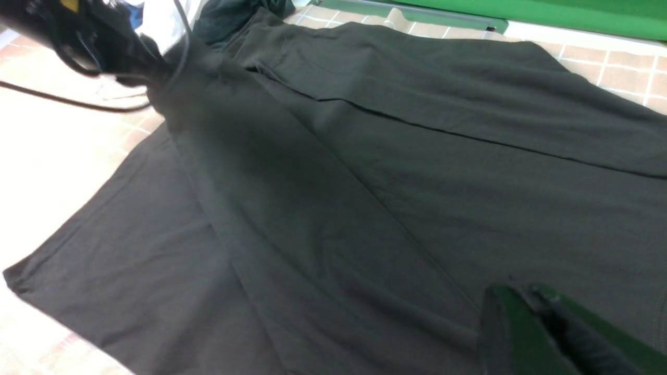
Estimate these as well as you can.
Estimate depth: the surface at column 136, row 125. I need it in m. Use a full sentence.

The estimated depth of the surface at column 136, row 125 from the camera is 0.626 meters.

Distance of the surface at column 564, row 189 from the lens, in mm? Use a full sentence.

The depth of the surface at column 564, row 189 is 441 millimeters.

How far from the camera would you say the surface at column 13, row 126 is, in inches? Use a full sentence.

The distance between the lens and the surface at column 13, row 126 is 26.9 inches.

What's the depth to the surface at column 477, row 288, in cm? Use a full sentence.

The surface at column 477, row 288 appears at a camera distance of 40.1 centimeters.

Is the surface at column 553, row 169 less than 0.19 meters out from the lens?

No.

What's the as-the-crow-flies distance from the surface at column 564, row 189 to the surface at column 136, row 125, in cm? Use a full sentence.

The distance from the surface at column 564, row 189 to the surface at column 136, row 125 is 51.7 centimeters.

